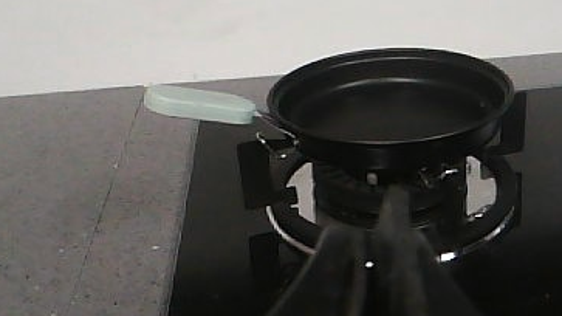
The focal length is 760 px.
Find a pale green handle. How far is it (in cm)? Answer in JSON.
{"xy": [174, 101], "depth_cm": 43.1}
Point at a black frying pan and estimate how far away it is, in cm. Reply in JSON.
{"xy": [381, 109], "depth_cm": 55.0}
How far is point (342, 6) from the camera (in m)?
0.766
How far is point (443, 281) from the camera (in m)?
0.100
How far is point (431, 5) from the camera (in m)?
0.779
